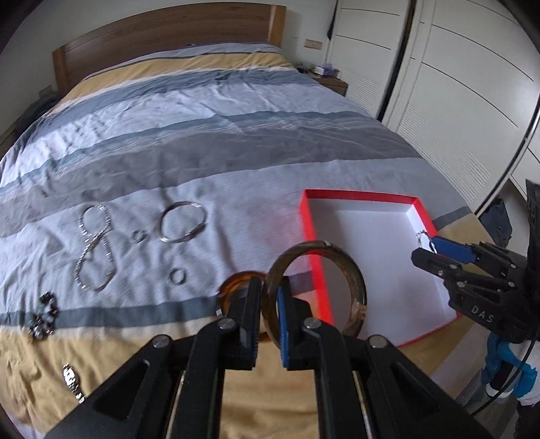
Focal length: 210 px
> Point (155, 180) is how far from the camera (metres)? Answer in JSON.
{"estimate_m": 0.306}
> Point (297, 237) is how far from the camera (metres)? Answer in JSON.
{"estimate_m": 0.264}
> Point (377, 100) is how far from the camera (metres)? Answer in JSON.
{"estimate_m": 1.213}
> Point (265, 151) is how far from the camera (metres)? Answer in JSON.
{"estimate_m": 0.376}
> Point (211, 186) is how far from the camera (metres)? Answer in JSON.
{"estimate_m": 0.305}
